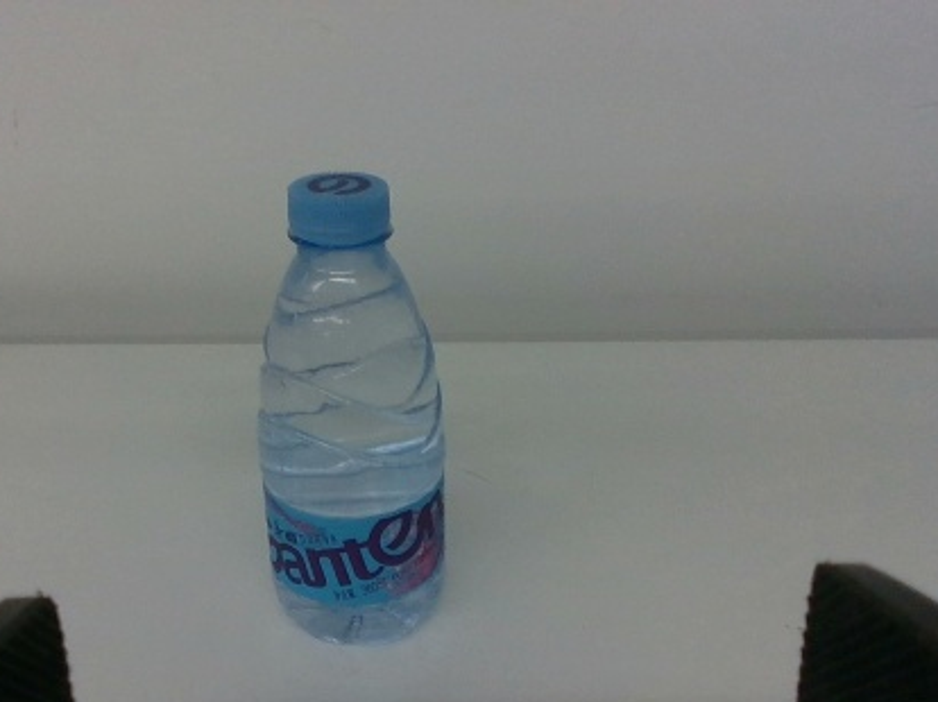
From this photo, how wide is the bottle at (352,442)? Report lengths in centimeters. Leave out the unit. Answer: 5.8
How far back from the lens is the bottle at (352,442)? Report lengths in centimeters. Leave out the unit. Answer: 31.8
